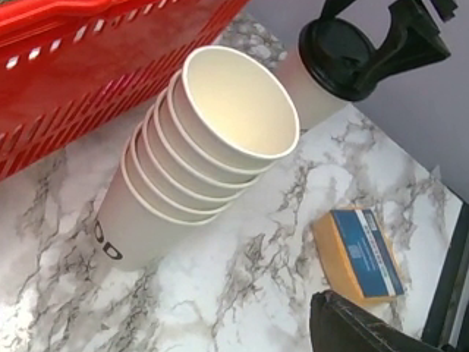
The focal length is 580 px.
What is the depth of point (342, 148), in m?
0.72
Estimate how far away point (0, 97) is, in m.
0.32
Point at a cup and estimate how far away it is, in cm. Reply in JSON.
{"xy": [230, 103], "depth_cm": 41.4}
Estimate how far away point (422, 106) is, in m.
0.78
